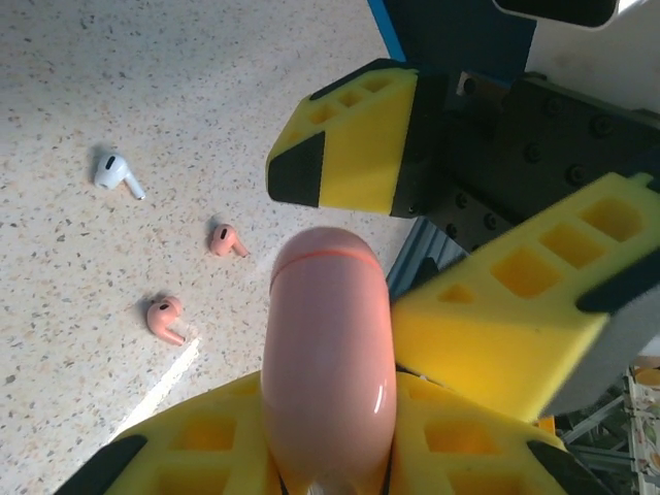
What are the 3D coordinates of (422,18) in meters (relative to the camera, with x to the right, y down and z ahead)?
(0.132, -0.327, 0.569)

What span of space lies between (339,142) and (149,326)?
17.4 cm

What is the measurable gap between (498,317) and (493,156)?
8.9 cm

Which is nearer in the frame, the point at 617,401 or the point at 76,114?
the point at 76,114

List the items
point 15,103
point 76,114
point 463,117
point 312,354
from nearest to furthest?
point 312,354 < point 463,117 < point 15,103 < point 76,114

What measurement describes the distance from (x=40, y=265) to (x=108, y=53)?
0.446ft

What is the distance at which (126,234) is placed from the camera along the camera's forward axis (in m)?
0.238

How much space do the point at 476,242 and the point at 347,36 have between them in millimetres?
397

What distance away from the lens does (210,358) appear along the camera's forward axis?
0.885 feet

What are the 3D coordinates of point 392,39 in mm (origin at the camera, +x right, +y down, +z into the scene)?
(91, -302, 582)

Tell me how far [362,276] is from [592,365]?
0.055 metres

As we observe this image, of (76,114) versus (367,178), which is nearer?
(367,178)

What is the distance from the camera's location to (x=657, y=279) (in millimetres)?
71

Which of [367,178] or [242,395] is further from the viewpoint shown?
[367,178]

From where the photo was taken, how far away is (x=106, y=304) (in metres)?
0.224

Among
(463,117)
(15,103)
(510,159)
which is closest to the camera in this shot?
(510,159)

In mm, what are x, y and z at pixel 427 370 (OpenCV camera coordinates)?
(21, 27, 87)

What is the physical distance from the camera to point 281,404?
0.179 feet

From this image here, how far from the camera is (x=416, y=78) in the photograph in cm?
13.6

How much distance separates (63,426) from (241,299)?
130 millimetres

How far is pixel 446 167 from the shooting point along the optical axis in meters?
0.168

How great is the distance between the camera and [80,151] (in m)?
0.224

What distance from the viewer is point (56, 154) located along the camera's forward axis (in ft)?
0.702
